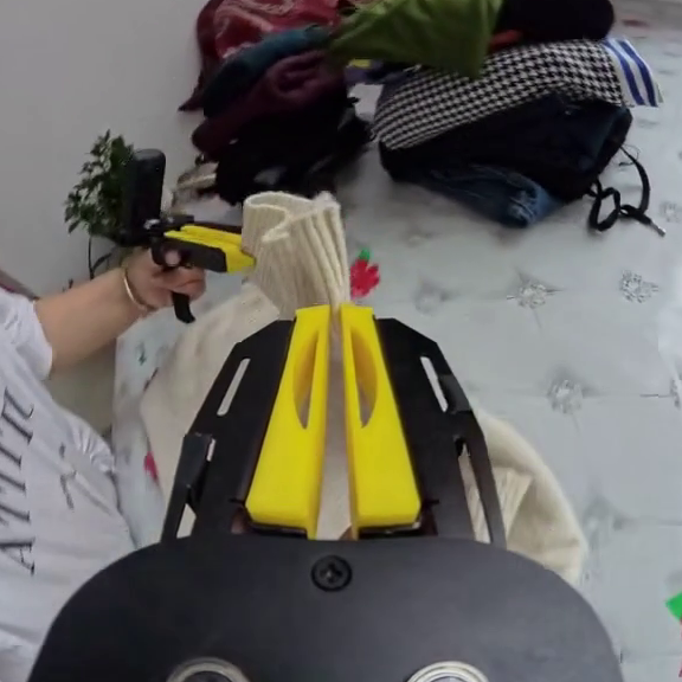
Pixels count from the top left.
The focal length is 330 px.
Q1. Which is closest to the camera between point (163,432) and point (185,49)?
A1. point (163,432)

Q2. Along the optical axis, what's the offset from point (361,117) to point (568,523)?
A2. -542 millimeters

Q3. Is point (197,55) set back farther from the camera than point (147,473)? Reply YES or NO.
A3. YES

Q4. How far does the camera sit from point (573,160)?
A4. 363 millimeters

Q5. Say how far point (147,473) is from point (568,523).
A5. 656 millimeters

